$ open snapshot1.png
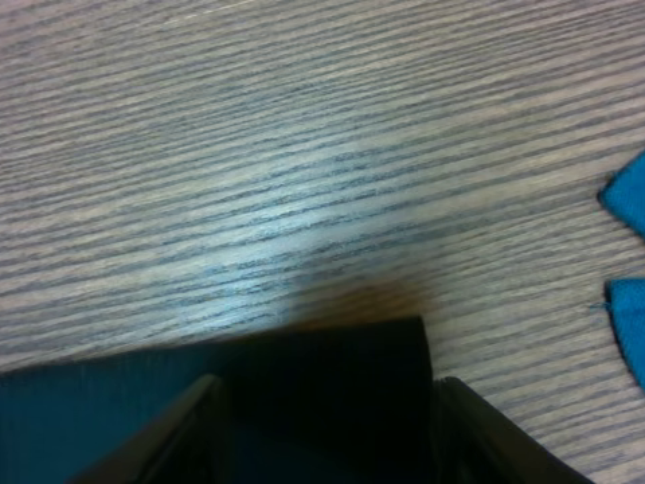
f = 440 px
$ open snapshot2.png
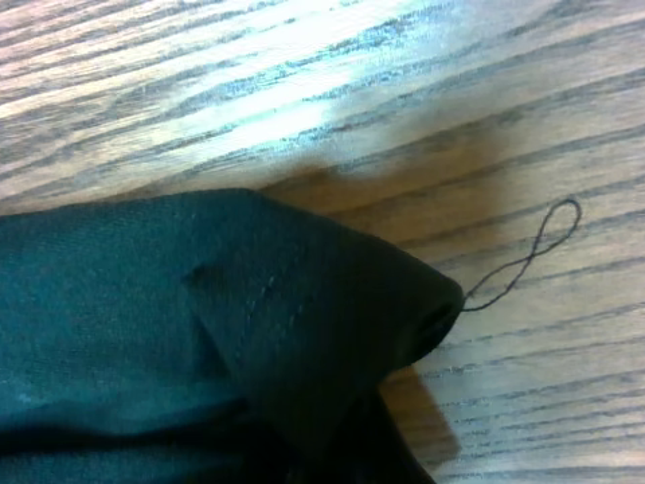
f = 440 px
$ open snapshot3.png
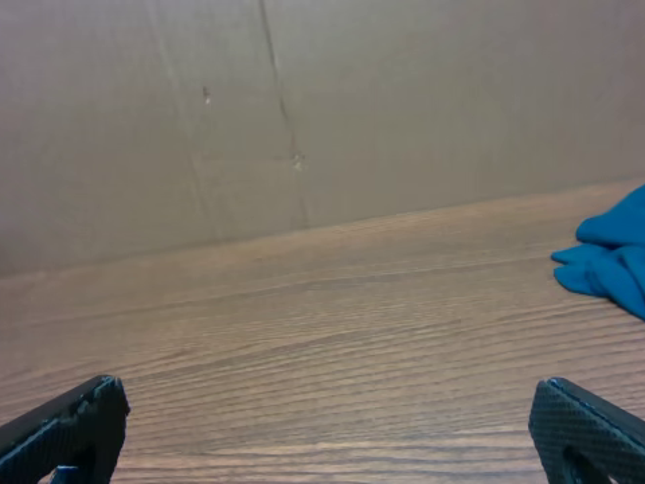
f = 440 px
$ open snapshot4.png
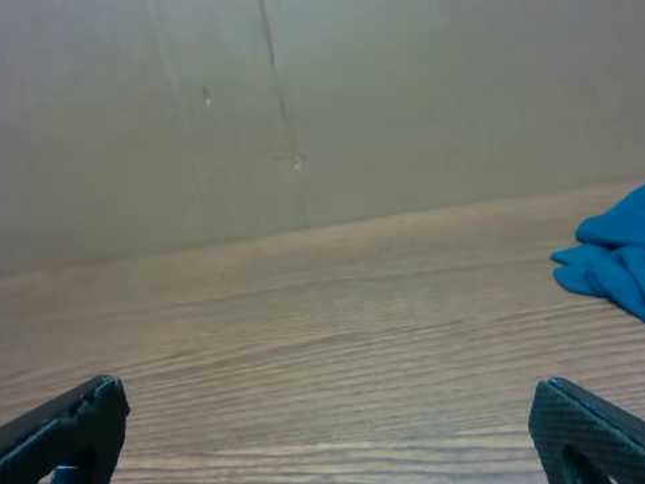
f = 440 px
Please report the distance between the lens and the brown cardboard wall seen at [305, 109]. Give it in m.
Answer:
0.580
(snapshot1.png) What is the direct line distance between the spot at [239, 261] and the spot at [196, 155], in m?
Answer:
0.036
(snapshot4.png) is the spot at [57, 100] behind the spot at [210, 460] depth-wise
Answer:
yes
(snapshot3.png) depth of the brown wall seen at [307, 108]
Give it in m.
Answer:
0.579
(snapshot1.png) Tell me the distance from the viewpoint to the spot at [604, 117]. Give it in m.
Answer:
0.134
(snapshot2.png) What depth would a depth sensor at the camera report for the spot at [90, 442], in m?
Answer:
0.125
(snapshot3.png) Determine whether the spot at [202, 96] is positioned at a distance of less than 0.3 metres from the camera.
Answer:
no
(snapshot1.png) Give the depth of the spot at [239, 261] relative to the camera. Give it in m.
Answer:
0.131
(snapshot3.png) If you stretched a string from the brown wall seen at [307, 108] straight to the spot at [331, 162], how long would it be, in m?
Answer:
0.079
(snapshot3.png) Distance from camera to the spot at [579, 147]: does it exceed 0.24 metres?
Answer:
yes
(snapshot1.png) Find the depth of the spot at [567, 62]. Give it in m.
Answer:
0.136
